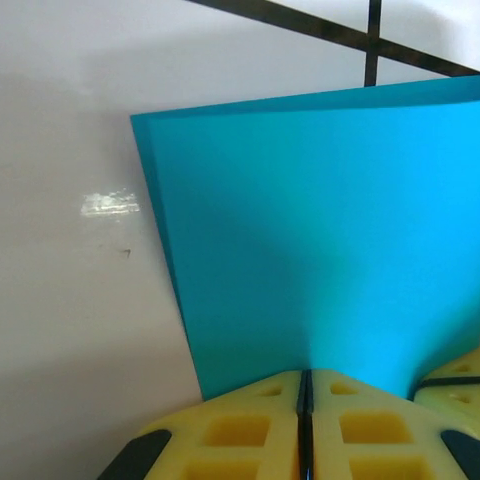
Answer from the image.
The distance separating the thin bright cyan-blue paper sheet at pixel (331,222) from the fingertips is 4 cm.
